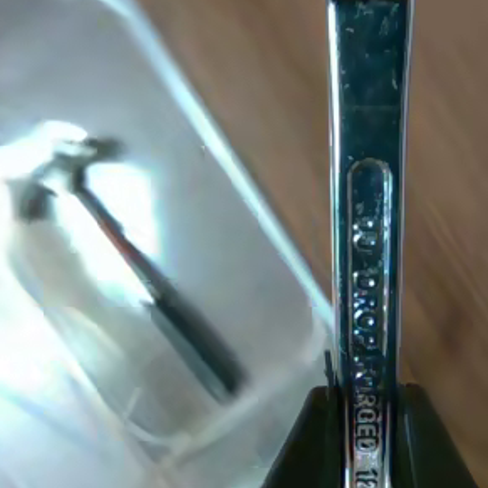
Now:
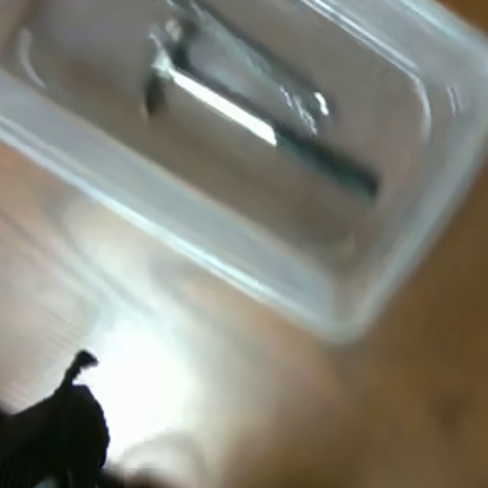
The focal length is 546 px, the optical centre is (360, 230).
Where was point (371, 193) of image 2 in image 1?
[229, 390]
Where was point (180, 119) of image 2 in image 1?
[58, 240]
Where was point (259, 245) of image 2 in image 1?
[86, 401]
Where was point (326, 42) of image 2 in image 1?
[241, 224]
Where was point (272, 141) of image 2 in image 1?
[143, 301]
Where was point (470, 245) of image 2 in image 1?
hidden
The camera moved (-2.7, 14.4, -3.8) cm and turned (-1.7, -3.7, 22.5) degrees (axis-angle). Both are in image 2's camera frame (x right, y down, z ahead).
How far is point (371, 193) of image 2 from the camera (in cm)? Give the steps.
Match in image 1: (229, 390)
Lens distortion: small
Without the rotation = (229, 390) rotated by (1.7, 3.7, -22.5) degrees = (332, 402)
Parallax in y = 402 - 193 = 209 px
Pixels from centre = 402 - 230 = 172 px
Depth = (focal length * move down - pixels from centre * move ahead) / parallax = (546 * 14.4 - 172 * (-3.8)) / 209 = (7862.4 - (-653.6)) / 209 = 8516 / 209 = 40.7 cm
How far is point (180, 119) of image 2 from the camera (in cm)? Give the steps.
Match in image 1: (58, 240)
Lens distortion: small
Without the rotation = (58, 240) rotated by (1.7, 3.7, -22.5) degrees = (125, 328)
Parallax in y = 328 - 119 = 209 px
Pixels from centre = 328 - 230 = 98 px
Depth = (focal length * move down - pixels from centre * move ahead) / parallax = (546 * 14.4 - 98 * (-3.8)) / 209 = (7862.4 - (-372.4)) / 209 = 8234.8 / 209 = 39.4 cm
